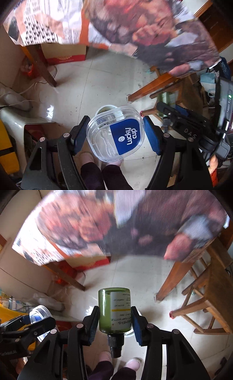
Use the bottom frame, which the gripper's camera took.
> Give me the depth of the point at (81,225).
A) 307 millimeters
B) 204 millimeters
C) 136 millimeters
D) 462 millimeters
C)
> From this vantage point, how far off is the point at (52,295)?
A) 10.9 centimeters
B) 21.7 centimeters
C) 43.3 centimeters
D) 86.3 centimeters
D)
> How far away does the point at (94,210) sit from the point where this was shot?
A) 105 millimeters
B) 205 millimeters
A)
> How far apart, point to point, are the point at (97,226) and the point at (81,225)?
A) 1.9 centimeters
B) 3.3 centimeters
B)
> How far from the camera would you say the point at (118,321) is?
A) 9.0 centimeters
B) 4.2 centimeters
A)
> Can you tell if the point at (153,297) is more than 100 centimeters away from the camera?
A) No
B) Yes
A)
